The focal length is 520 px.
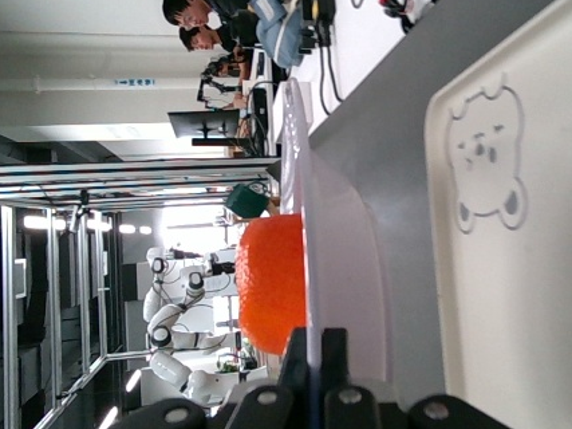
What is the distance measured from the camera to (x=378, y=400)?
0.13 m

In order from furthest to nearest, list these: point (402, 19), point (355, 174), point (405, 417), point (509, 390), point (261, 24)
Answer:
point (261, 24) > point (355, 174) > point (402, 19) > point (509, 390) > point (405, 417)

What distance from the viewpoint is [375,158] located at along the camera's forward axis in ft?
2.03

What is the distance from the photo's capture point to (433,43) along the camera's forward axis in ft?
1.42

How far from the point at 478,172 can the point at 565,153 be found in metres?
0.10

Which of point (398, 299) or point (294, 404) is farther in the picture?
point (398, 299)

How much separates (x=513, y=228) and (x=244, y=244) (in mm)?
183

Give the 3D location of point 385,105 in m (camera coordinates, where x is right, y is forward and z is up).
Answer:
(0.113, 0.576, 0.124)

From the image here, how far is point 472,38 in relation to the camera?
363 millimetres

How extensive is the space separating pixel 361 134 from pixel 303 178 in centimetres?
53.8

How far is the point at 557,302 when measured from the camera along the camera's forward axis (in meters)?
0.27

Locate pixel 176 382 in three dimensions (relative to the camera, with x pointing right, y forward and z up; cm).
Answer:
(-53.9, 270.9, -83.5)

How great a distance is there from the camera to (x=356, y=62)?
72.7cm

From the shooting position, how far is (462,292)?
1.287 feet

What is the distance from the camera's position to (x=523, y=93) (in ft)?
0.97

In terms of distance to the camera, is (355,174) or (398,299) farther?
(355,174)

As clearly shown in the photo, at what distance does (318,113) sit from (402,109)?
1.621 feet

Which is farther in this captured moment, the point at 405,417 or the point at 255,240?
the point at 255,240

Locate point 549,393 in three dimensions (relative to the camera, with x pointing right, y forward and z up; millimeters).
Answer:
(150, 285, -102)

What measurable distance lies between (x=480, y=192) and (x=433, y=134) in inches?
3.37

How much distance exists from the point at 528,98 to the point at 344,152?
1.604 ft

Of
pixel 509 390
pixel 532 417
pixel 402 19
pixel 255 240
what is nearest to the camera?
pixel 255 240

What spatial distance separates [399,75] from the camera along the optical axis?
52.5cm
